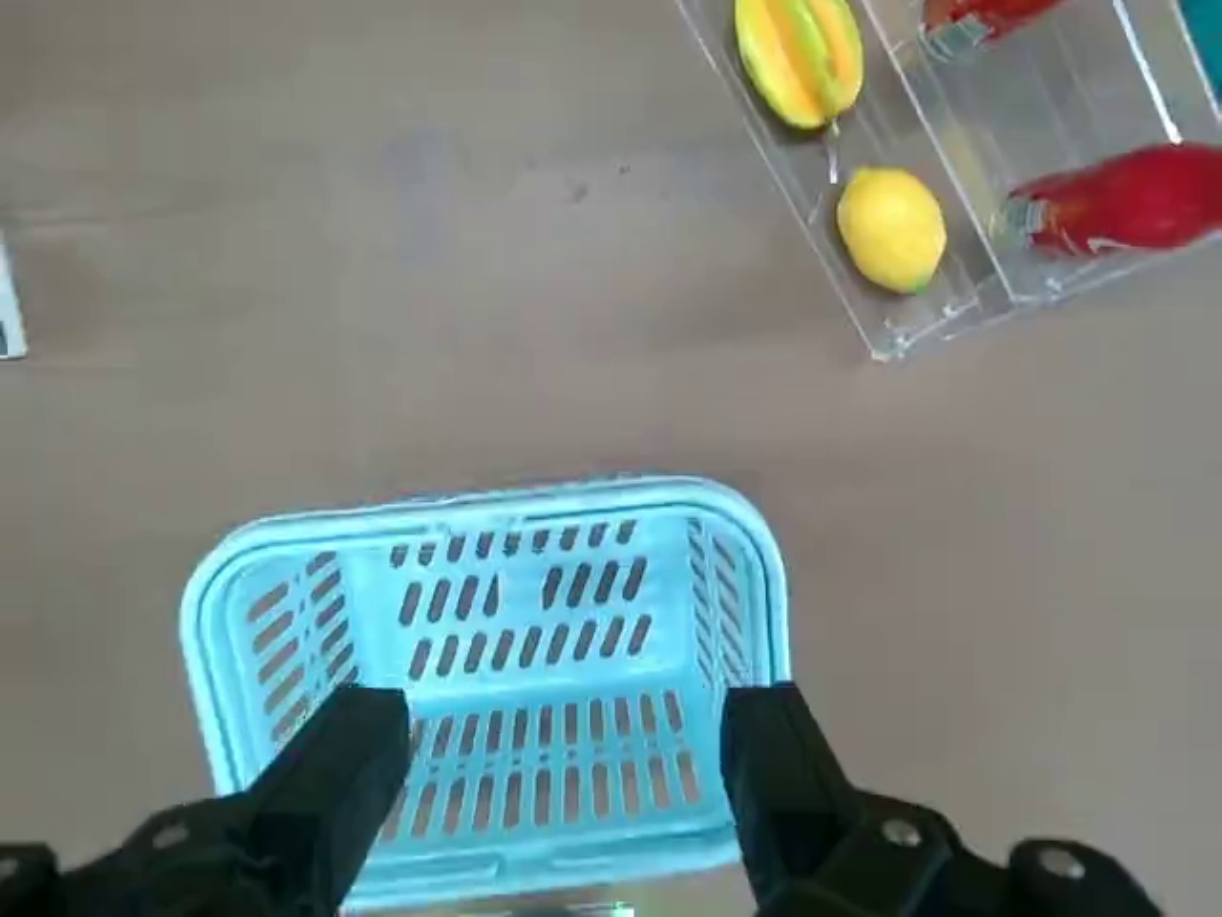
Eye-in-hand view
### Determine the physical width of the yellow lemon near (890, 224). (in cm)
7.5 cm

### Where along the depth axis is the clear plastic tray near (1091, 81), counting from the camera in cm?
52.2 cm

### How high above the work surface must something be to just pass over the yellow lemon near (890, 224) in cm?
5.8 cm

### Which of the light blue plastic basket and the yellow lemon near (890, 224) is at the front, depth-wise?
the yellow lemon

